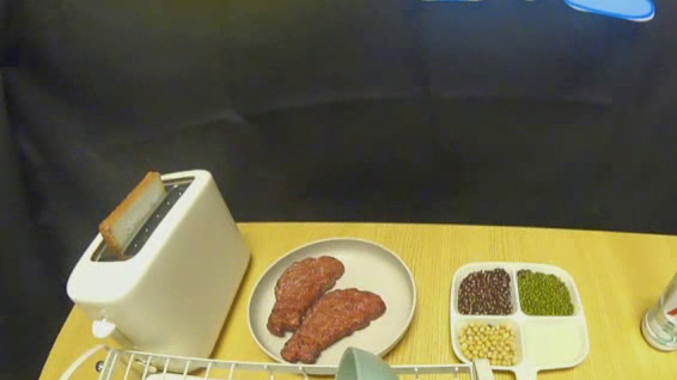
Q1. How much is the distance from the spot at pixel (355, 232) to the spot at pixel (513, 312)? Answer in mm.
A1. Just about 269 mm.

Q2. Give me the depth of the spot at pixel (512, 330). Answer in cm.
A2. Maybe 35.6 cm.

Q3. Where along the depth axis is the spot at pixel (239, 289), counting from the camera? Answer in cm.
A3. It's roughly 50.1 cm from the lens.

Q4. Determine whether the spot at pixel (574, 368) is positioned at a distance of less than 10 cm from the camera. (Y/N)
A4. N

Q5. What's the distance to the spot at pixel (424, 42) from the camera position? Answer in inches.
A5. Around 19.8 in.

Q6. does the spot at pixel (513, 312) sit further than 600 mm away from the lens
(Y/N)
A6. N

